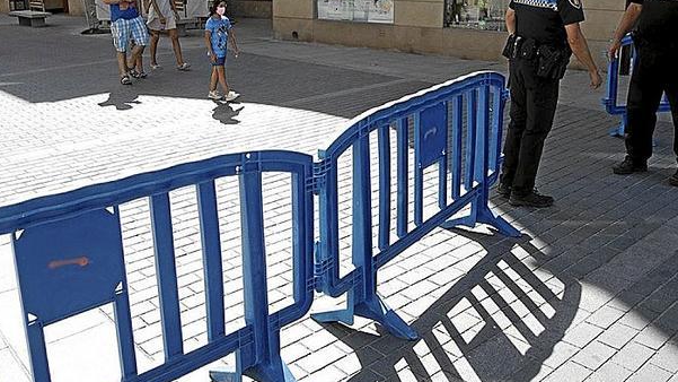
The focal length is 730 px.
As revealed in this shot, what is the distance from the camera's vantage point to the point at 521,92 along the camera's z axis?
5.35 meters

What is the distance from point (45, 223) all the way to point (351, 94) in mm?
8162

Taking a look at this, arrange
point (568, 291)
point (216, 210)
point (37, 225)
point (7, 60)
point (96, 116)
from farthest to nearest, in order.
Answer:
point (7, 60) > point (96, 116) > point (568, 291) > point (216, 210) > point (37, 225)

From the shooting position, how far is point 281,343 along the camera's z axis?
12.4ft

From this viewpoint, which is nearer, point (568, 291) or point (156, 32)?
point (568, 291)

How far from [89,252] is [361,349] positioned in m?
1.63

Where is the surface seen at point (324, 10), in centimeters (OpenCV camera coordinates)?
(-32, -397, 1607)

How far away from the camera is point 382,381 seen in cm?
343

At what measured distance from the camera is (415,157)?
4.13 metres

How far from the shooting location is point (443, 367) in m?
3.53

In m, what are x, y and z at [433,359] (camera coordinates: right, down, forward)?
(0.46, 0.82, 3.60)

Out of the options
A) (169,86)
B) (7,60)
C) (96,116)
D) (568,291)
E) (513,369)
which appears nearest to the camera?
(513,369)

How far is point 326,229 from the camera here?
3.46 metres

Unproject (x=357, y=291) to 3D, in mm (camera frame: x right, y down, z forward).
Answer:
(94, 515, 3814)

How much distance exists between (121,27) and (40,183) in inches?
212

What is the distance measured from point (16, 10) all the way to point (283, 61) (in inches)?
717

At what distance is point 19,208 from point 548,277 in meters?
3.17

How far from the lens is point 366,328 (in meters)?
3.92

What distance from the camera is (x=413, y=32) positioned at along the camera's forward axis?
14246 mm

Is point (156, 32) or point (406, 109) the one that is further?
point (156, 32)

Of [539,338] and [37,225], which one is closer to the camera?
[37,225]

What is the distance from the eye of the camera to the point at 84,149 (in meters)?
7.54

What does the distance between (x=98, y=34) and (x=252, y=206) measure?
18644 mm
